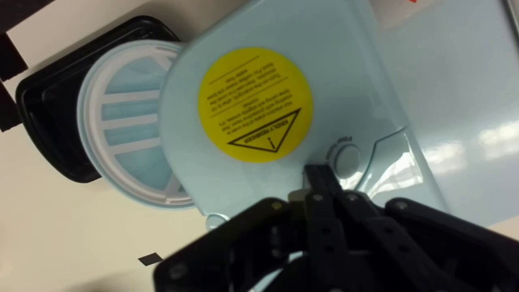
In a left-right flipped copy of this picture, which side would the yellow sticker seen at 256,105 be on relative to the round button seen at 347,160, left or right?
right
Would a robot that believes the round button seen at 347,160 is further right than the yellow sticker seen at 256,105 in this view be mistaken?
no
